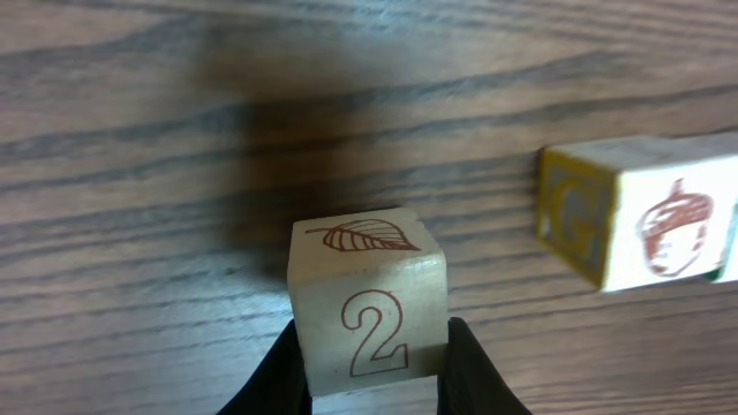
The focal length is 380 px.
Prompt: I want to know how far the surface at 100,342 is from the camera. In centimeters, please.
Response: 10.4

Prompt: I'd like to know the distance between the surface at 653,244 and the surface at 100,342. In centimeters, please.
Response: 14.4

Prompt: Please tell me the depth of the surface at 261,351 as seen from the camera. In centimeters, please.
Response: 11.3

Prompt: Where along the depth axis is the surface at 646,334, counting from the camera (centimeters)?
Response: 13.4

Prompt: How far back from the lens is the surface at 653,244 (centimeters)?
Response: 8.3

Prompt: The surface at 314,255 — depth (centimeters)?
Response: 7.9

Prompt: What is the depth value of the surface at 429,70 (centimeters)?
Response: 9.3

